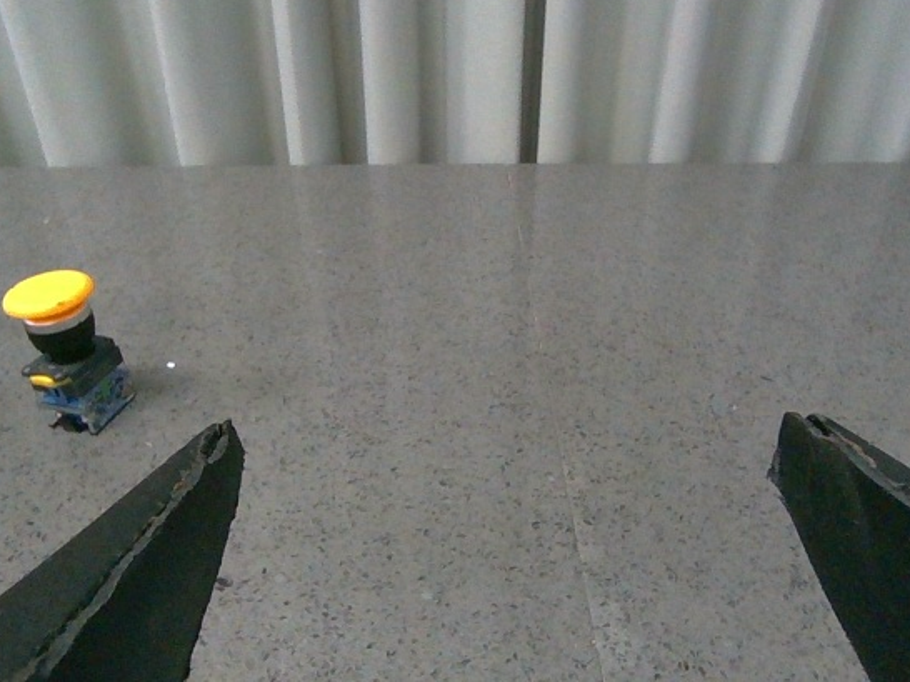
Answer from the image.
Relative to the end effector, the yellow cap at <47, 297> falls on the left.
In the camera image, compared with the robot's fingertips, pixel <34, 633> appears lower.
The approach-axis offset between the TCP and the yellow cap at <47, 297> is 7.4 in.
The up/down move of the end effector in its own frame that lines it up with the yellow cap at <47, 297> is 3.4 in down.
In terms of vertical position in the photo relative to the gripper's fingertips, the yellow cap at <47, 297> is further up.
